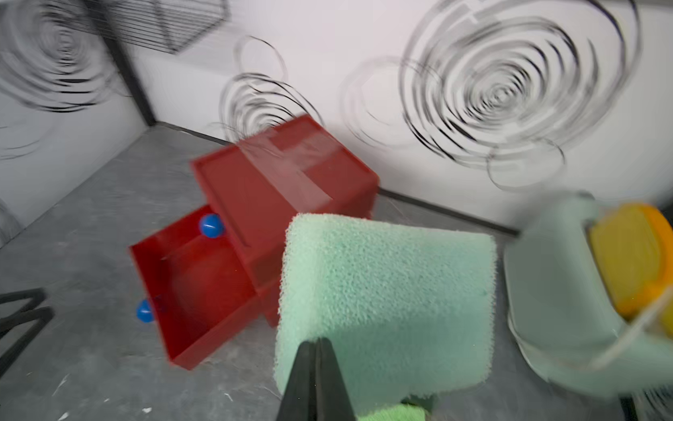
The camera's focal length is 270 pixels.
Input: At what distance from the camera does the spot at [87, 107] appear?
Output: 62.9 cm
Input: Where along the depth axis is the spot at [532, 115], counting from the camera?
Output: 49.3 cm
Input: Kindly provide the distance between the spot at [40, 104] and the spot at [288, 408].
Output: 85.2 cm
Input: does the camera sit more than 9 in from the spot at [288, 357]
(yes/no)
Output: no
